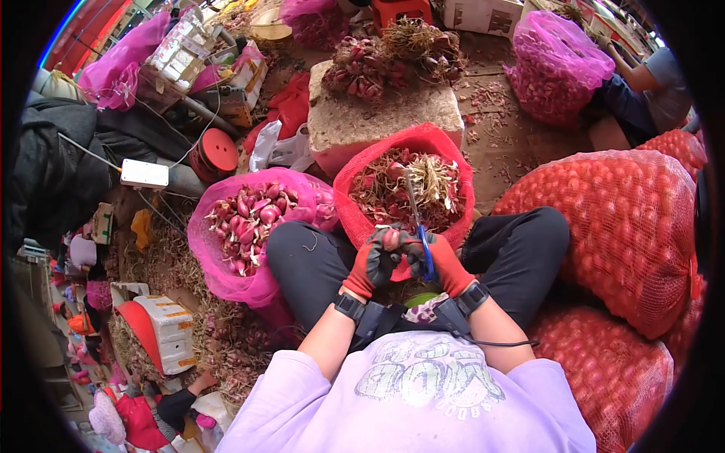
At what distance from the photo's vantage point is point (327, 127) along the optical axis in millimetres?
643

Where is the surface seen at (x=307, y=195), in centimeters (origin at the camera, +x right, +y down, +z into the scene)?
(-12.8, -6.5, 55.3)

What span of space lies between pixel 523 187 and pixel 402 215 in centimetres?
44.7

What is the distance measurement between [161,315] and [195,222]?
35.18 inches

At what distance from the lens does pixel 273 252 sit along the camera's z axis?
1.508 ft

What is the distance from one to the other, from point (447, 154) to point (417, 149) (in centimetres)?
9.0

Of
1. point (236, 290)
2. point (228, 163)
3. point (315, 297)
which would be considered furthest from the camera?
point (228, 163)

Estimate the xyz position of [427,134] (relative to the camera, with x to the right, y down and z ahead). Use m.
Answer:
(0.177, -0.229, 0.559)

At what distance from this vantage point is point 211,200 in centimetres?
53.3

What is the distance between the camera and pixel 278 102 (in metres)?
1.006

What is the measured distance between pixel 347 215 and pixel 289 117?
2.394ft

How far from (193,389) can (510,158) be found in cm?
203.8

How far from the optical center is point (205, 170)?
92.5 centimetres

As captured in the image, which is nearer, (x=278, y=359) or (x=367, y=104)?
(x=278, y=359)

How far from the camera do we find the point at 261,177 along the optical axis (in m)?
0.579

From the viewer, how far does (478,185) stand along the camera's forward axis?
82.8cm

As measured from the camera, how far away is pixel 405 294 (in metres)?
0.821

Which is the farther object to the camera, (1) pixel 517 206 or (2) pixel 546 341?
(1) pixel 517 206

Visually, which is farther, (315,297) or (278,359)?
(315,297)

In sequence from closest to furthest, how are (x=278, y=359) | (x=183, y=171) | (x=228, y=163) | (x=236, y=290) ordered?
(x=278, y=359) → (x=236, y=290) → (x=183, y=171) → (x=228, y=163)

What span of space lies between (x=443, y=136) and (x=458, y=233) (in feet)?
0.783

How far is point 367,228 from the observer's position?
0.549m

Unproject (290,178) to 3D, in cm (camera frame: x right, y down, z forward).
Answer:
(-18.3, -11.6, 58.6)
